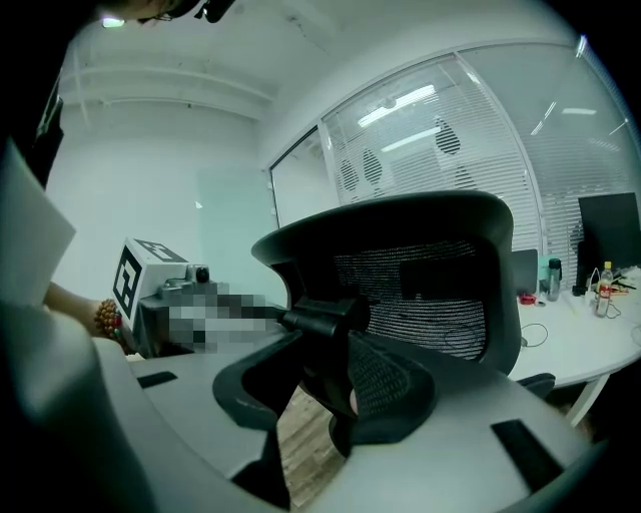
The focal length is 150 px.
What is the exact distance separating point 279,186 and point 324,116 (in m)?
0.945

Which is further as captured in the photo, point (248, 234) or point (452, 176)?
point (248, 234)

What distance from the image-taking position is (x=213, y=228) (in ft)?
4.697

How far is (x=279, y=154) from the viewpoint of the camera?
156.7 centimetres

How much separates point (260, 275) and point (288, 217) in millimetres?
751

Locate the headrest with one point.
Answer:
(432, 291)

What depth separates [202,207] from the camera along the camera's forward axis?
1.367m

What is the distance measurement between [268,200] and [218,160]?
0.835 m

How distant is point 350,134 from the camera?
102.5cm

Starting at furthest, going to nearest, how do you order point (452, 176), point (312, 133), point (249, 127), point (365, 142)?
point (249, 127) > point (312, 133) > point (365, 142) > point (452, 176)

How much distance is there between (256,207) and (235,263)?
704 millimetres

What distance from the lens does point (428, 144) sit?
70.6cm

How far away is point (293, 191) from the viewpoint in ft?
5.289

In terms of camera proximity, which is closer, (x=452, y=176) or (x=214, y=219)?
(x=452, y=176)

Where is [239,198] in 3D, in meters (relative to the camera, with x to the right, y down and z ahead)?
(-0.975, -0.686, 1.606)

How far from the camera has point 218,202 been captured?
4.825ft

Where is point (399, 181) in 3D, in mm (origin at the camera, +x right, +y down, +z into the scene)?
(515, -499, 887)

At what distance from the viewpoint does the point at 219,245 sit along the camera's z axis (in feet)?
4.793
